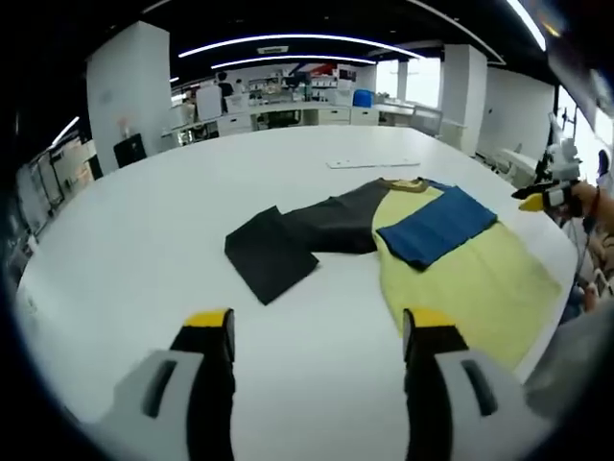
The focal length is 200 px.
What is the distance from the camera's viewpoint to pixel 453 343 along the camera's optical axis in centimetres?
6.2

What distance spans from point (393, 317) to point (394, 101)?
19.744 feet

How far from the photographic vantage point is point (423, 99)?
13.736 feet

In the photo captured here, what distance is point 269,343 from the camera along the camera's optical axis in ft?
0.57

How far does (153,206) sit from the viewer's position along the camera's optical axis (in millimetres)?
389

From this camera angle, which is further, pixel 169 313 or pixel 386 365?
pixel 169 313

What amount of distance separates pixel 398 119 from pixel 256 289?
3.41 metres

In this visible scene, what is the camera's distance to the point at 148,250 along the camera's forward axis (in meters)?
0.27

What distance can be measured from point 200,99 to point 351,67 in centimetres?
581.4

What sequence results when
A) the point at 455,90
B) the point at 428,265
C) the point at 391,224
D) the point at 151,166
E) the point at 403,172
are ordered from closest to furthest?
the point at 428,265, the point at 391,224, the point at 403,172, the point at 151,166, the point at 455,90

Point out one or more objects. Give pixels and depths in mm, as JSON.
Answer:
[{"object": "dark sleeve", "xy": [342, 225], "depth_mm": 306}, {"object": "thin pale strip", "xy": [369, 163], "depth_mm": 540}, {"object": "yellow garment", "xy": [470, 274], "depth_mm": 230}]

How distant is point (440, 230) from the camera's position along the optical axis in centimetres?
30.1

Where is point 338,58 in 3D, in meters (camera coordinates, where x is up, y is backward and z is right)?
(5.517, -4.889, 0.718)

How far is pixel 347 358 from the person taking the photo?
6.41 inches

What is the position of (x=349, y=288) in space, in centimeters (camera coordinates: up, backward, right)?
(-7.2, -23.0, 4.0)

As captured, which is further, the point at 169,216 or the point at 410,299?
the point at 169,216

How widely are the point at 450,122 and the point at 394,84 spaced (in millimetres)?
3415

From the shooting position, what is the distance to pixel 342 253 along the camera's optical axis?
27.6 centimetres
